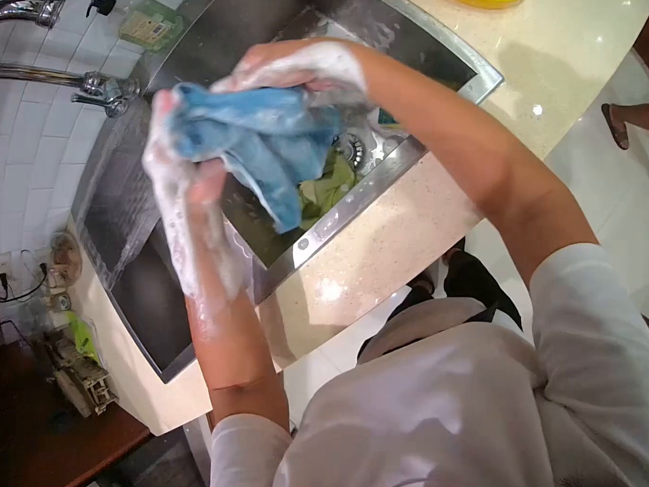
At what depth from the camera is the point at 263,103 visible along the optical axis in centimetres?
23.6

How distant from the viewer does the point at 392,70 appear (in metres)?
0.196

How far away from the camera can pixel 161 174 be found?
21.8 cm

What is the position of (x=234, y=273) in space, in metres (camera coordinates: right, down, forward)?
(-0.091, 0.031, 0.284)

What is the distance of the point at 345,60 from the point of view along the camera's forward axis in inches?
7.81

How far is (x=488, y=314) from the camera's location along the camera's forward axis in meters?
0.343

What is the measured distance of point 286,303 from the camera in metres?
0.377

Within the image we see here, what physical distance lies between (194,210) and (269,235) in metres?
0.277

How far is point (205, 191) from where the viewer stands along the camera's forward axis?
24.9cm

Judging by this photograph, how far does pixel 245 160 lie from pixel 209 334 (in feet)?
0.597

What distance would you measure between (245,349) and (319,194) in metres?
0.291

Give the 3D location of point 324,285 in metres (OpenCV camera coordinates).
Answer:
(0.000, 0.052, 0.357)

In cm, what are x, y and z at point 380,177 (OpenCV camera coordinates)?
(6.2, -7.3, 31.4)

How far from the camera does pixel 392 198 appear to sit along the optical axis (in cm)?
31.4

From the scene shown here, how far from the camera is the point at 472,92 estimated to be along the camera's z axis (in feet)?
0.858

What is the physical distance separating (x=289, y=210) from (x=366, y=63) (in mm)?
203
